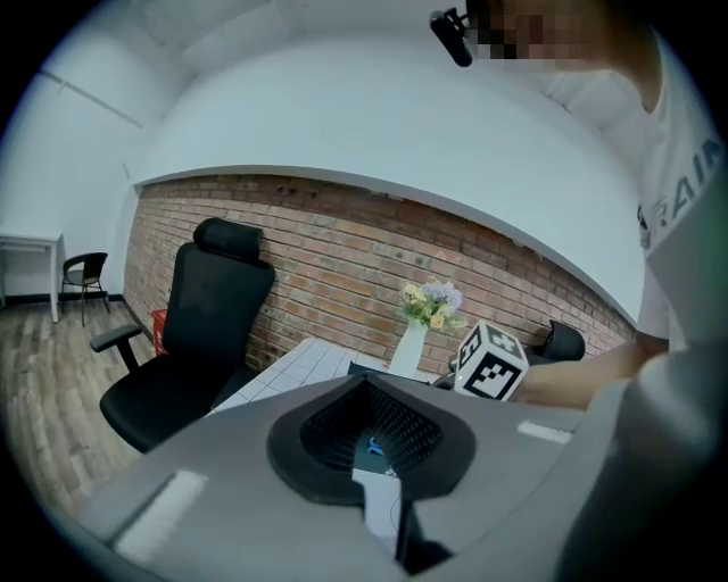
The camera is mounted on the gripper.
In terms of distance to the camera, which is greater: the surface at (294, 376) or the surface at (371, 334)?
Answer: The surface at (371, 334).
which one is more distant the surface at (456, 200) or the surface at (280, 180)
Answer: The surface at (280, 180).
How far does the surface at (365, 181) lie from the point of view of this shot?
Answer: Approx. 58.9 cm.
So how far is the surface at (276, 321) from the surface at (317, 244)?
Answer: Approx. 40.1 cm.
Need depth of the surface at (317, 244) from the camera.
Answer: Approx. 71.7 cm.
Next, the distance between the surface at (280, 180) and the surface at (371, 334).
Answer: Approx. 86.7 cm.
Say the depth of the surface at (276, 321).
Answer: Approx. 74.8 cm.
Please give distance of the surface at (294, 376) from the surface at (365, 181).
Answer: Approx. 70.5 cm.
